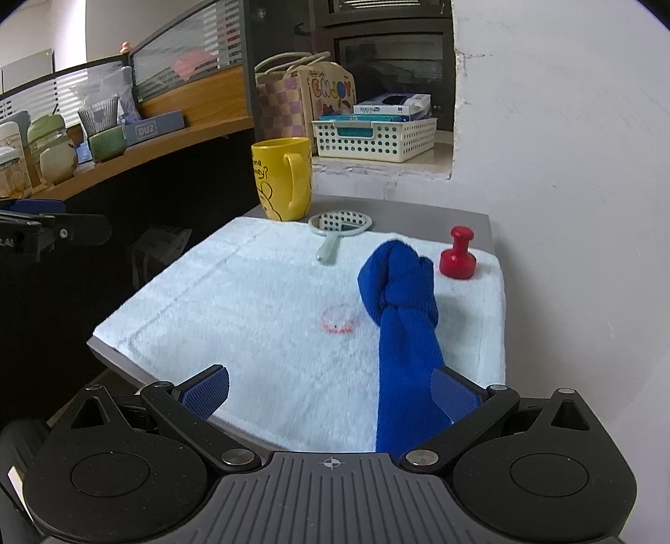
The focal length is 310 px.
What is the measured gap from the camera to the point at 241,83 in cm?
54.0

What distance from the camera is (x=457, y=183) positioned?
1.592 ft

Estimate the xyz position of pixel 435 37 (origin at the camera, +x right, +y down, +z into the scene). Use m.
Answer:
(0.419, -1.057, 0.927)

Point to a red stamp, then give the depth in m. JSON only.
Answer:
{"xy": [459, 253], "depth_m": 0.311}

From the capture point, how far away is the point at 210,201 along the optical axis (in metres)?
0.775

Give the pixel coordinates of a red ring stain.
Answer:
(340,320)

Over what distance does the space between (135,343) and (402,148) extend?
0.532 meters

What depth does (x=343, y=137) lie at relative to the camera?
578mm

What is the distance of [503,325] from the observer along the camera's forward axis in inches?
10.18

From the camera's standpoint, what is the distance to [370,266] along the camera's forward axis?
25.5 centimetres

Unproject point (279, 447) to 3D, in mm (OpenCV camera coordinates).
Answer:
(-34, 98, 183)

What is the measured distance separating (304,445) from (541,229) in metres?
0.491

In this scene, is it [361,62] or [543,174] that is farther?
[361,62]

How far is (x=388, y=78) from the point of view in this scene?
3.801 ft

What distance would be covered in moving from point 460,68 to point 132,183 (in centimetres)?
100.8

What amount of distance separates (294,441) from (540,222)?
49.2cm

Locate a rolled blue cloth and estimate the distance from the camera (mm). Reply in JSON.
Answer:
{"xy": [404, 318], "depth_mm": 222}

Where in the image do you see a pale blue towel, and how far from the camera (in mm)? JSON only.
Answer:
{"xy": [251, 310], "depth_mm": 297}

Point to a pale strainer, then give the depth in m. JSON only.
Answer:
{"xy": [339, 226], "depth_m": 0.427}

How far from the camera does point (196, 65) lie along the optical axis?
57.0 cm

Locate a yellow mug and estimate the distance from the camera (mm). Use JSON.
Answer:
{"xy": [282, 183], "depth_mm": 418}

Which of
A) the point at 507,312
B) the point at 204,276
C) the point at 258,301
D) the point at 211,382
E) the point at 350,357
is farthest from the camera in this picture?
the point at 507,312

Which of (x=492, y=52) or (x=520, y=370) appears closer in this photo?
(x=492, y=52)
